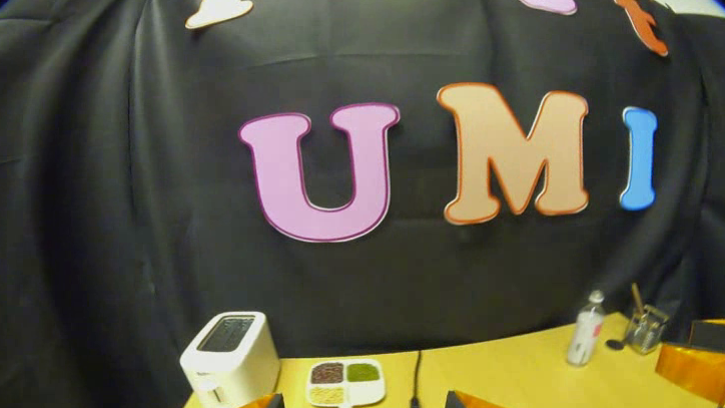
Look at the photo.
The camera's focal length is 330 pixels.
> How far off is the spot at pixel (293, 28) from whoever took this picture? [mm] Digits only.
556
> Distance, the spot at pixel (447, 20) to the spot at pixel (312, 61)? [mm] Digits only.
285
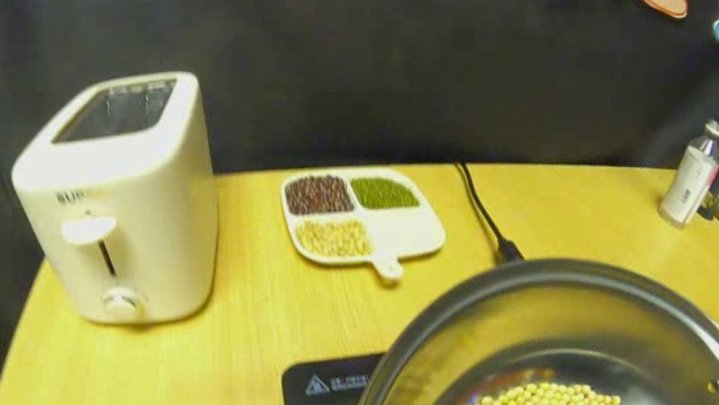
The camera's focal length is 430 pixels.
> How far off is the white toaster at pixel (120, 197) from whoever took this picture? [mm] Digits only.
220
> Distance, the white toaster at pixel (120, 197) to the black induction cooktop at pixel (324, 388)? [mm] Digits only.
181
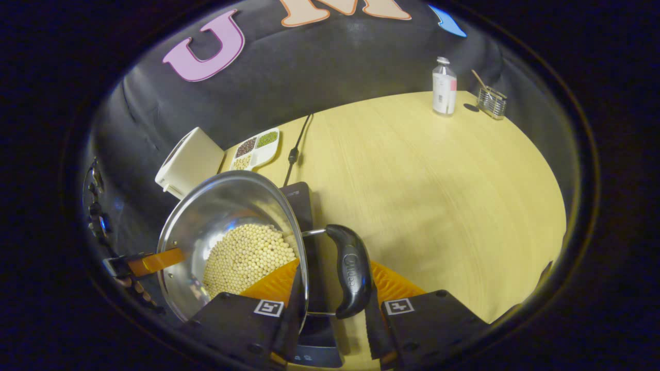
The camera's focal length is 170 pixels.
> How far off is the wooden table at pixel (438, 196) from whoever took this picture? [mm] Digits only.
224
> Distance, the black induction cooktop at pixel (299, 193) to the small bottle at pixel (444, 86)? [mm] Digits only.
407
